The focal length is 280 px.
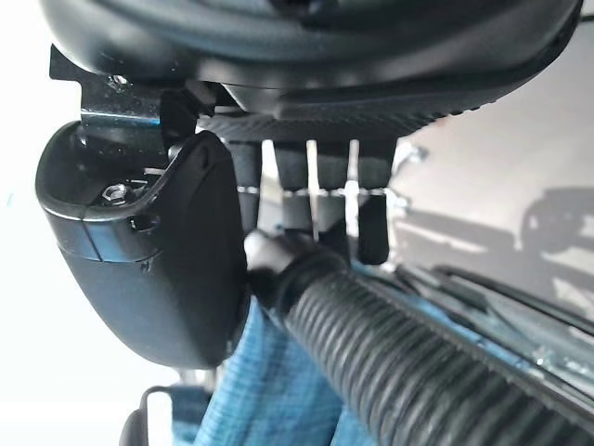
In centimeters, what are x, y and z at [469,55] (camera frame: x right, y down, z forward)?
(3.3, -3.3, 5.2)

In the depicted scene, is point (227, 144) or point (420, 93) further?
point (227, 144)

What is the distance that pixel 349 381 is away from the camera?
0.206 feet

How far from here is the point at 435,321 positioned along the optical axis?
65 millimetres

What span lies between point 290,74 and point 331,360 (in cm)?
6.1

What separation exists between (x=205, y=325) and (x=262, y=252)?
2.9 centimetres

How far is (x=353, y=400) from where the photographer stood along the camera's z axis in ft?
0.203

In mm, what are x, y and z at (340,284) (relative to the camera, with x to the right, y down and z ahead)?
(12, 14, 76)

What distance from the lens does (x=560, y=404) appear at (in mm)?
49

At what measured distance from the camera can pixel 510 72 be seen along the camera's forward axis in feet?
0.188

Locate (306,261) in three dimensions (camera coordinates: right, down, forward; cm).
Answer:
(0.3, 0.9, 8.3)

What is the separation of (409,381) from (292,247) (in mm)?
47

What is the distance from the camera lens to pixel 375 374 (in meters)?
0.060

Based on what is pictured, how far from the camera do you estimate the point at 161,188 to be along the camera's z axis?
0.163ft

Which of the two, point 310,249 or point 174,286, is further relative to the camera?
point 310,249

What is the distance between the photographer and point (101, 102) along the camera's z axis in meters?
0.048

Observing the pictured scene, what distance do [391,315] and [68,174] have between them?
2.83 inches

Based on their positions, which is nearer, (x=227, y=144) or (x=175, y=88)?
(x=175, y=88)

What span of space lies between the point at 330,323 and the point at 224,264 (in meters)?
0.031

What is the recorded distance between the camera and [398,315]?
6.7 centimetres
